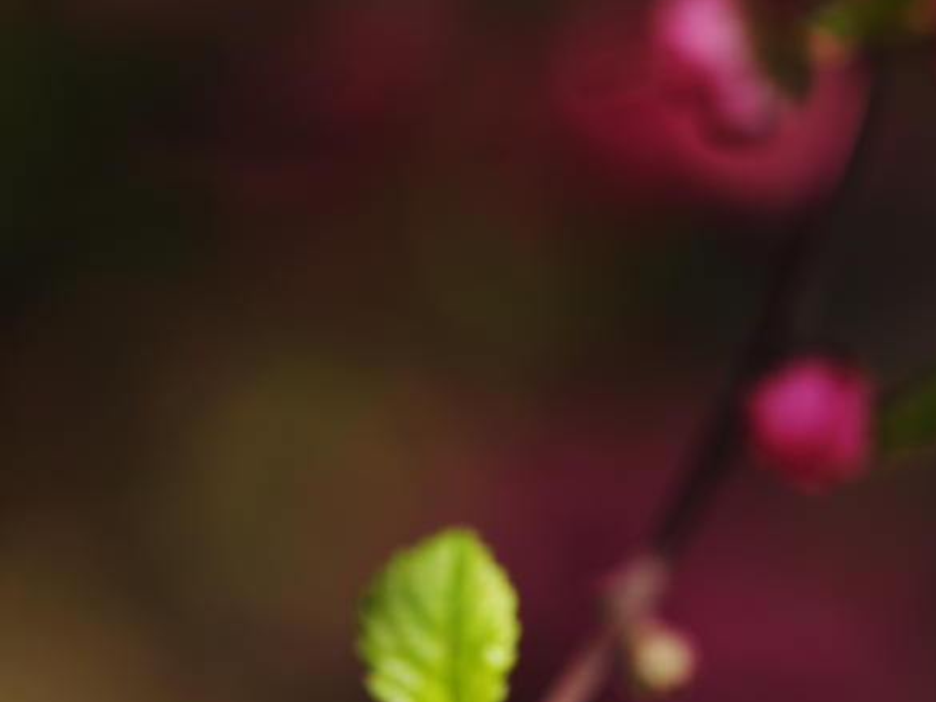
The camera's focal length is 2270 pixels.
How wide is the small red bud at (812, 422), for grasping purposes?
Probably around 1.1 centimeters.
how far is the small red bud at (812, 422) from the brown twig at (676, 512) in real life
My estimate is 1.3 centimeters.
How much distance separates the camera from the pink flower bud at (712, 50)?
18.9 centimeters or so.
